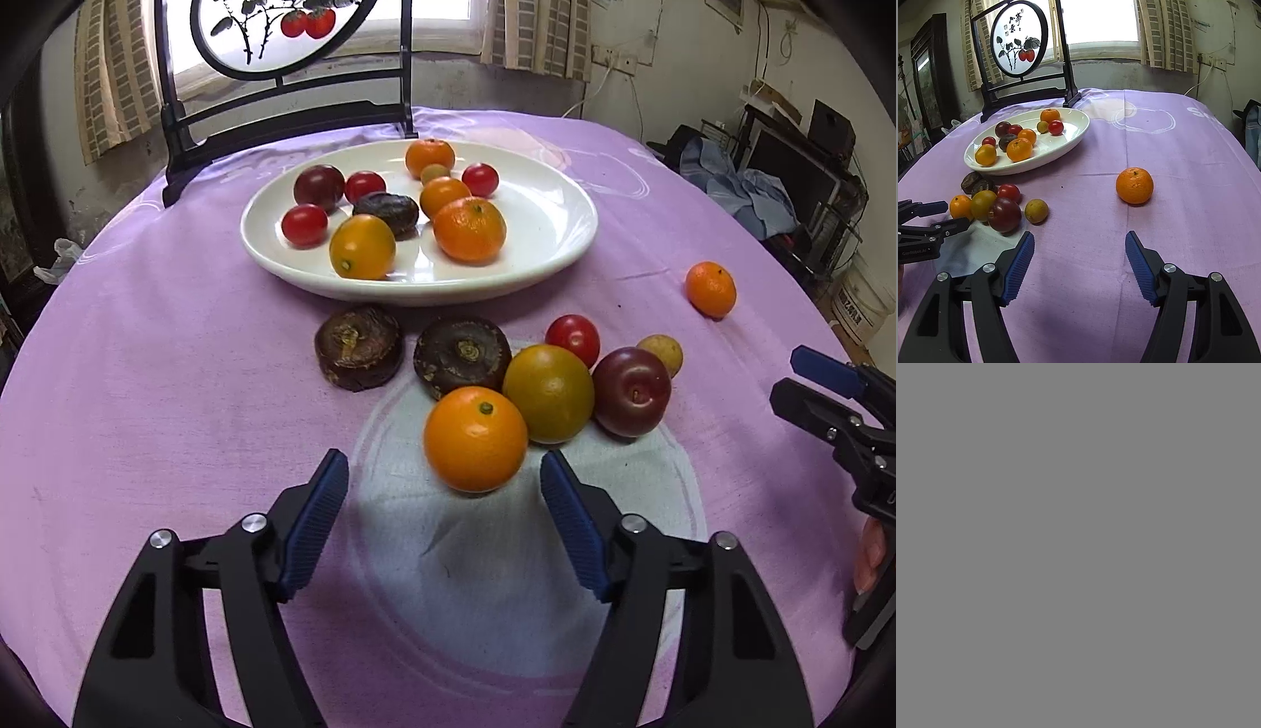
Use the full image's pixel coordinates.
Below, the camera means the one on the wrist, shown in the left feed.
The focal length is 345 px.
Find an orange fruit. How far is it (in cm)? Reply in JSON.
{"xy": [475, 437], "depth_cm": 10.5}
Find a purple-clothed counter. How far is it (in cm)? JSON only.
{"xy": [167, 347], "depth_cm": 16.2}
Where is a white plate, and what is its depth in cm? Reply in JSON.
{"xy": [560, 236], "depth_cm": 22.0}
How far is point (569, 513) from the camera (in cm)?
8.7
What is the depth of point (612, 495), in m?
0.12
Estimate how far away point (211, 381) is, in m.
0.15
